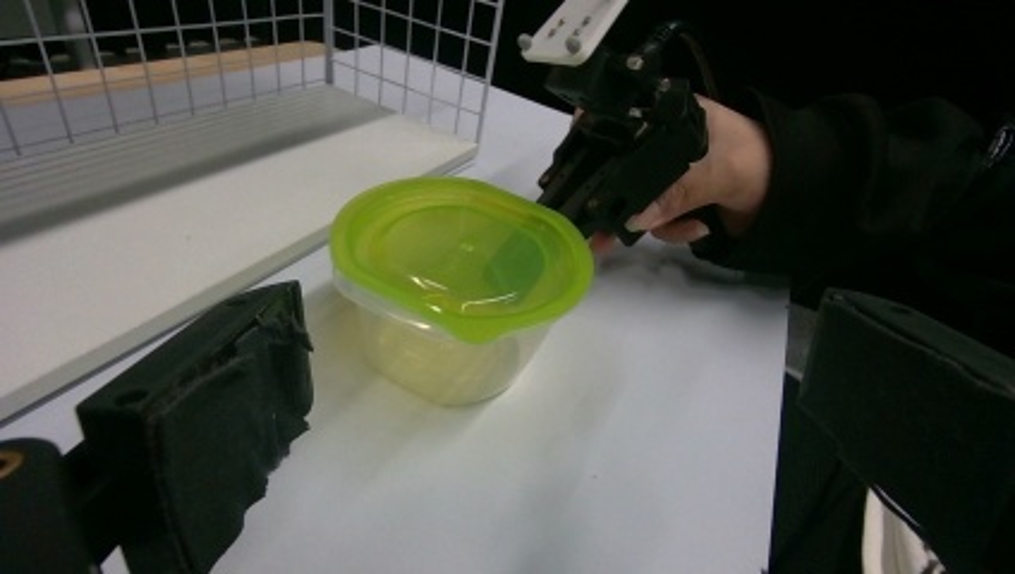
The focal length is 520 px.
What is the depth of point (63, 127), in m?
0.32
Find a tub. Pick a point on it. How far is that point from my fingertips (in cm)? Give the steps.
Where the fingertips would meet: pixel (554, 317), depth ≈ 11.2 cm
Tub: pixel (463, 271), depth ≈ 23.5 cm
Forward = object depth − fingertip depth = 23.5 − 11.2 = 12.3 cm
Right of the fingertips ≈ -3.0 cm
Down from the fingertips ≈ -1.3 cm
Total distance = √(forward² + right² + down²) = √(12.3² + (-3.0)² + (-1.3)²) = 12.7 cm
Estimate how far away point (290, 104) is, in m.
0.40
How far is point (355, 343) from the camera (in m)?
0.23
